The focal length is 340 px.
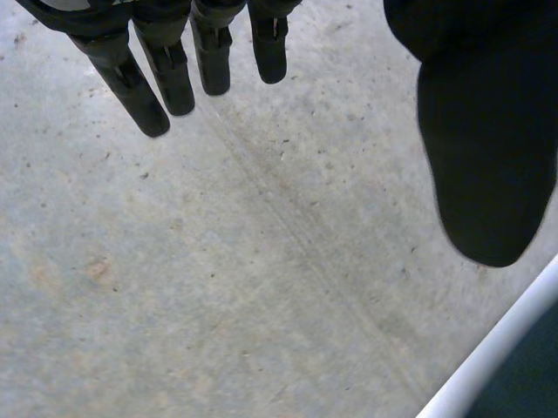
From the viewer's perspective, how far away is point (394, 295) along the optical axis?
0.513 meters

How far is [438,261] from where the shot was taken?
544 mm

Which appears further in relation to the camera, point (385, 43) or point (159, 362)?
point (385, 43)

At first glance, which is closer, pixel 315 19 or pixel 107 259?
pixel 107 259

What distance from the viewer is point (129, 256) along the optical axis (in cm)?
45.3

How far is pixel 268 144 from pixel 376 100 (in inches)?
8.80

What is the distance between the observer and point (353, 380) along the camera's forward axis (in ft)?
1.523

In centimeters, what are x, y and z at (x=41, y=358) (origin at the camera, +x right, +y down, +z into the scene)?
(-28.2, 17.4, 40.2)

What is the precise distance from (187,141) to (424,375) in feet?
1.601

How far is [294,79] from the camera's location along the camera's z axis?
0.589 m

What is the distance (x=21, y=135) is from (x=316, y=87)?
455 millimetres

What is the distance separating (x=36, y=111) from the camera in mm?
488

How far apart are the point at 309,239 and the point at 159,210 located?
218mm

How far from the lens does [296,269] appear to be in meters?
0.493

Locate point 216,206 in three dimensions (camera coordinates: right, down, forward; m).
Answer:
(-0.091, -0.007, 0.497)

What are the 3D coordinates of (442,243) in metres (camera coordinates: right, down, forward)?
(0.265, 0.051, 0.555)

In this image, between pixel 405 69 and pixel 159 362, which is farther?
pixel 405 69

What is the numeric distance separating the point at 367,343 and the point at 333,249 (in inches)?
5.55

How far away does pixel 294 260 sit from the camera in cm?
49.7

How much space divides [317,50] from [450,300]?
480 millimetres

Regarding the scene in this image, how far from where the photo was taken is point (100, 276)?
1.443 ft
